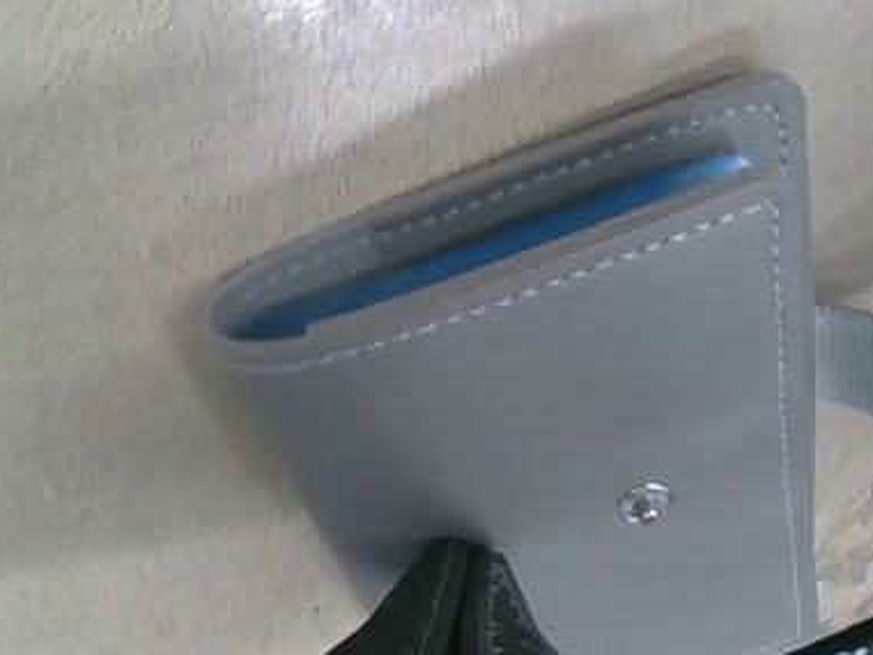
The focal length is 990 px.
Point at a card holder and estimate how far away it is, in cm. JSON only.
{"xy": [513, 357], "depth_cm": 12.5}
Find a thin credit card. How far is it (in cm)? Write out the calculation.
Pixel: (683, 178)
Edge pixels: (243, 335), (743, 157)
Size in the image = √((743 - 243)² + (335 - 157)²) = 531 px
Physical size ≈ 6.9 cm
Depth = focal length · physical size / size in the image = 990 · 6.9 / 531 = 12.9 cm
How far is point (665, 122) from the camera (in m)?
0.126
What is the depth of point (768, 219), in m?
0.123
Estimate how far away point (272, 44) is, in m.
0.108
